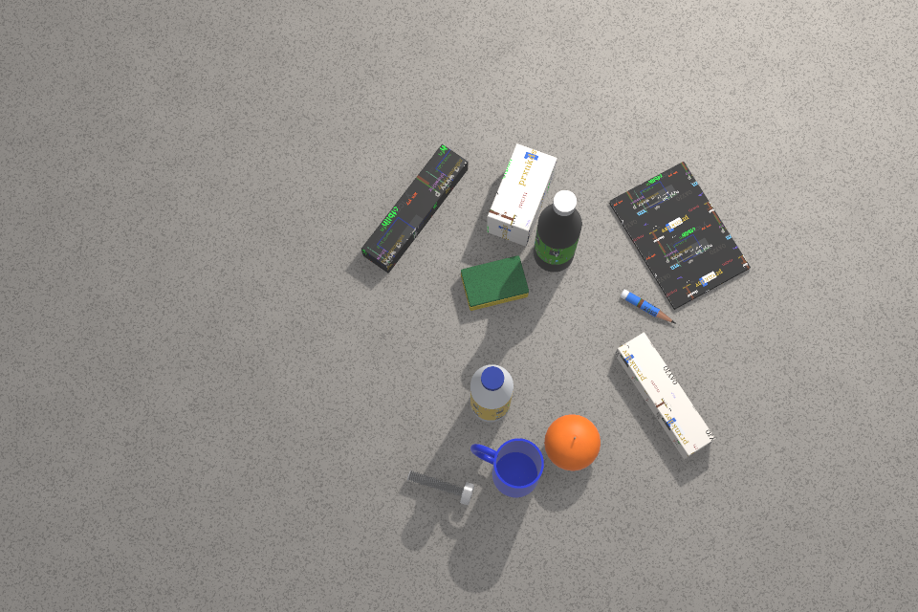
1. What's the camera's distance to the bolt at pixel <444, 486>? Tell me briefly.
6.0 ft from the camera.
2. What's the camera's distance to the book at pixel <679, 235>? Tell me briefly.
6.3 ft from the camera.
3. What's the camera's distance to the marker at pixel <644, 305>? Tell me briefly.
6.2 ft from the camera.
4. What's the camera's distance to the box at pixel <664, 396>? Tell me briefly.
6.0 ft from the camera.
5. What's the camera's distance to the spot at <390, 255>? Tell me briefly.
6.2 ft from the camera.
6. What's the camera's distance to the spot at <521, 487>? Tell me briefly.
5.6 ft from the camera.
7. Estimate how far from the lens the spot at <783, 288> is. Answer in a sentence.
Its depth is about 6.2 ft.
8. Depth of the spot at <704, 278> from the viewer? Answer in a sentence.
Its depth is about 6.2 ft.
